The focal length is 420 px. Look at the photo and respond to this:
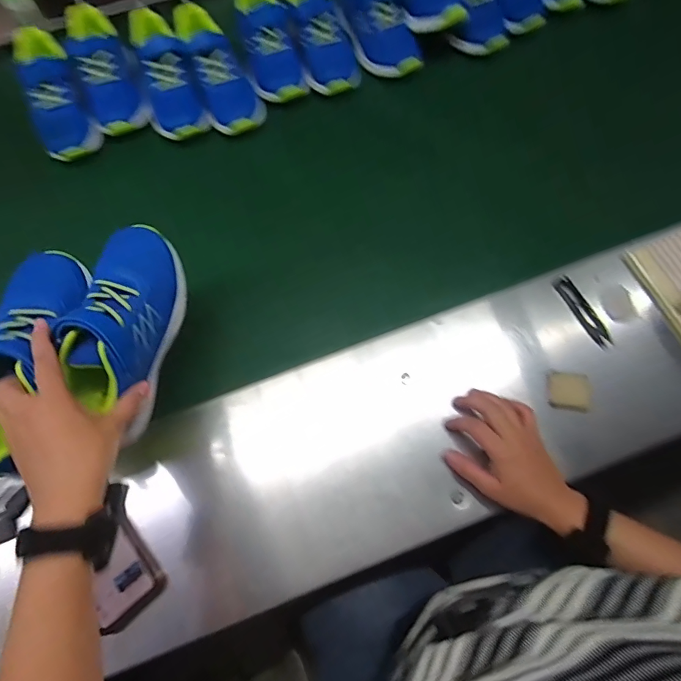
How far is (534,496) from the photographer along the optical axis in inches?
16.63

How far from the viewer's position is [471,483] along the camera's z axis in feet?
1.52

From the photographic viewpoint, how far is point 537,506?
16.57 inches

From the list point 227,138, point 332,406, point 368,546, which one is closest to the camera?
point 368,546

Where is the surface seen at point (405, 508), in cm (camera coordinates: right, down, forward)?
(7.4, 19.2, 47.2)

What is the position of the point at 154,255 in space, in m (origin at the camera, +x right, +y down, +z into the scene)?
(-0.193, -0.088, 0.433)

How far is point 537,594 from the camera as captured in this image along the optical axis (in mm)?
357

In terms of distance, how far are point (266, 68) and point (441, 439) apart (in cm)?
64.9

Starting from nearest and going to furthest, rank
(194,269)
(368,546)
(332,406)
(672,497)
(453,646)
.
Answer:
(453,646), (368,546), (332,406), (194,269), (672,497)

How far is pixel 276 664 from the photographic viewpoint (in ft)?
2.65

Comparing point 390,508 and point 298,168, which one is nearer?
point 390,508

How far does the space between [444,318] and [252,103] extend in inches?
18.75

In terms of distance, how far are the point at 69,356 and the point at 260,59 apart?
580 mm

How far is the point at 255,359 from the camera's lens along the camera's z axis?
2.045 ft

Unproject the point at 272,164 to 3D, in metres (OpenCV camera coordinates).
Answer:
(-0.102, -0.262, 0.620)

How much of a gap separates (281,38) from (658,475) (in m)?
1.62

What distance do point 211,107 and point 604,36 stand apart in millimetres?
709

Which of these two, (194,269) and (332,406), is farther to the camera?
(194,269)

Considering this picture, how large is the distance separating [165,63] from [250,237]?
32.8cm

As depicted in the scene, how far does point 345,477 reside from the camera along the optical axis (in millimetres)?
486

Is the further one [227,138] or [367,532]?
[227,138]

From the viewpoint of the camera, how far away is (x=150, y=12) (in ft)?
2.25

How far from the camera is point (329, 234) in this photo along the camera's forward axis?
0.59 m
